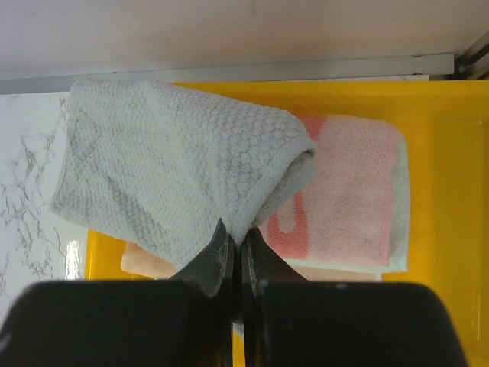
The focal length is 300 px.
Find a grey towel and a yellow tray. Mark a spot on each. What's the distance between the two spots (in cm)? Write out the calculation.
Grey towel: at (169, 169), depth ≈ 17.3 cm
Yellow tray: at (443, 192), depth ≈ 27.6 cm
Gap across the image ≈ 23.0 cm
Depth gap = 27.6 - 17.3 = 10.3 cm
Total distance = sqrt(gap across the image^2 + depth gap^2) = sqrt(23.0^2 + 10.3^2) = 25.2 cm
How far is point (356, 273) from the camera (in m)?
0.257
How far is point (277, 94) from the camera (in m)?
0.251
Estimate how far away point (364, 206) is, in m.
0.237
